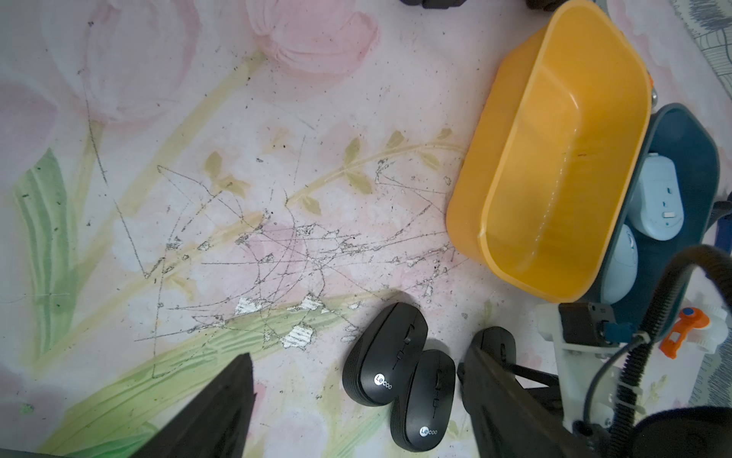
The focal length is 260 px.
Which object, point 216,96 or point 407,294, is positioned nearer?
point 216,96

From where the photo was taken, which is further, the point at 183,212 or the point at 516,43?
the point at 516,43

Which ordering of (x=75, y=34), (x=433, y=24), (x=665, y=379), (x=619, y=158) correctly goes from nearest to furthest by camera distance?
(x=75, y=34) → (x=433, y=24) → (x=619, y=158) → (x=665, y=379)

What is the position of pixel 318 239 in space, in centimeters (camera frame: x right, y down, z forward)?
(-3.9, 1.3, 23.1)

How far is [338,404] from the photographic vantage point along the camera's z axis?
25.0 cm

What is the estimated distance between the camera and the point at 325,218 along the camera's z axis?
0.232 meters

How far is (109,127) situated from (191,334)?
15.4 centimetres

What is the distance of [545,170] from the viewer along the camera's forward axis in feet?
1.014

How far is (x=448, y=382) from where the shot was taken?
0.262 metres

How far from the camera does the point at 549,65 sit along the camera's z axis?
0.941ft

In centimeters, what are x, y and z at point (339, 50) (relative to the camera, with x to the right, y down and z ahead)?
(-2.0, -14.2, 22.5)

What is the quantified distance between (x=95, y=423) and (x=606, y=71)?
0.545m

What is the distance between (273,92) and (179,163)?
89 mm

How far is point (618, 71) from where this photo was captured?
10.42 inches

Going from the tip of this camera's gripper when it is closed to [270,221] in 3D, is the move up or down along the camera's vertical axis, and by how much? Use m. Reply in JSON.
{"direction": "up", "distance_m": 0.052}

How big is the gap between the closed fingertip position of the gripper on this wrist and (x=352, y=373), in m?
0.155

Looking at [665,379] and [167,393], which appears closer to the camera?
[167,393]

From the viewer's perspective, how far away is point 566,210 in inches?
11.79

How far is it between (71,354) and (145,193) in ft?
0.386

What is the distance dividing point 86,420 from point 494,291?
1.254 ft

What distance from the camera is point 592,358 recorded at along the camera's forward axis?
7.92 inches

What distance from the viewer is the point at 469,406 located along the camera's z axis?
93 mm

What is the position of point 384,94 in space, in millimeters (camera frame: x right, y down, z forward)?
(21, -114, 241)

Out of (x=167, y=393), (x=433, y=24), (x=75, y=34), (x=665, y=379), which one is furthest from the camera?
(x=665, y=379)

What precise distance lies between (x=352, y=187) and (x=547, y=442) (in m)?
0.203

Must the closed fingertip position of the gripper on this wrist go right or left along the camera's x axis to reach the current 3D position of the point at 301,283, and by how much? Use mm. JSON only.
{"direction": "left", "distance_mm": 54}

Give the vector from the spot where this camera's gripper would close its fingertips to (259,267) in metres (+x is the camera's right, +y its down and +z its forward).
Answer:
(-0.087, -0.016, 0.122)
